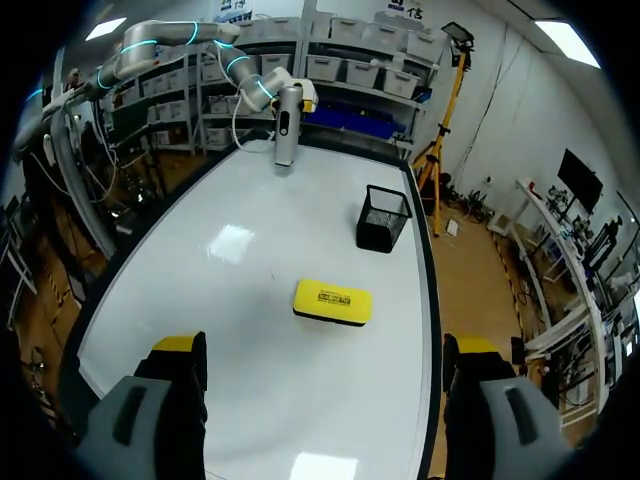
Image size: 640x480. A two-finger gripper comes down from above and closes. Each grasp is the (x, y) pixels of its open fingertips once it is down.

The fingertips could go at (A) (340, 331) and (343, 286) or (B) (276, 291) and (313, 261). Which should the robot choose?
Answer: A

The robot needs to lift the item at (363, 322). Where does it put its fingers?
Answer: [[322, 332], [334, 282]]

